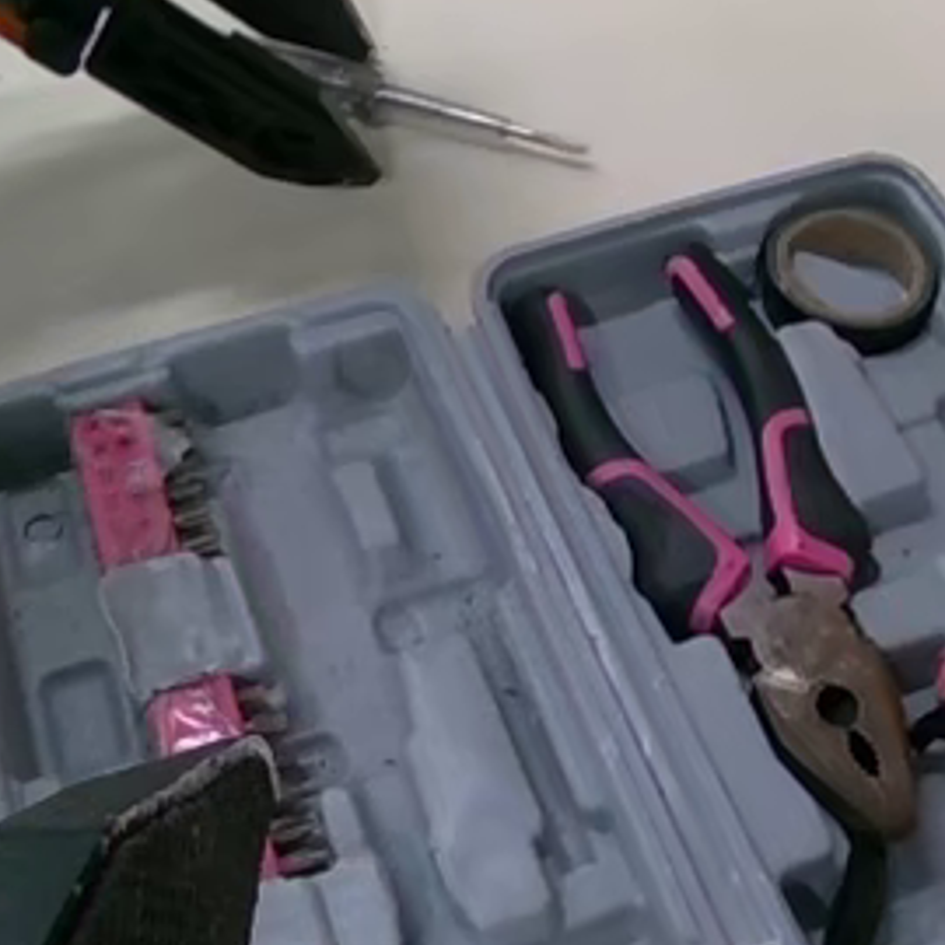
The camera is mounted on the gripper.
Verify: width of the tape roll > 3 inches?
No

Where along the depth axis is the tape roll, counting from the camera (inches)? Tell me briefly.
Looks like 13.6 inches.

